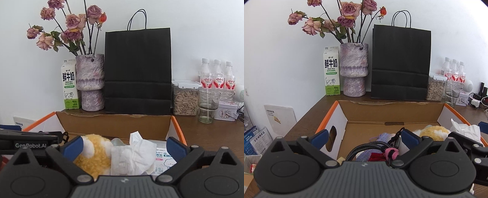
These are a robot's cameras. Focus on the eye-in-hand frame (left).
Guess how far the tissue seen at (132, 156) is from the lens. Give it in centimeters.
roughly 14.0 centimeters

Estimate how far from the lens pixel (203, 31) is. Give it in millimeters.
roughly 479 millimeters

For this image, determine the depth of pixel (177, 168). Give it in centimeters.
roughly 6.1 centimeters

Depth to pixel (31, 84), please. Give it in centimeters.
roughly 80.8 centimeters

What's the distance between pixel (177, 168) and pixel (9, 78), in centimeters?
roughly 128.7 centimeters

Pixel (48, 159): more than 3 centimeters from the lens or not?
yes

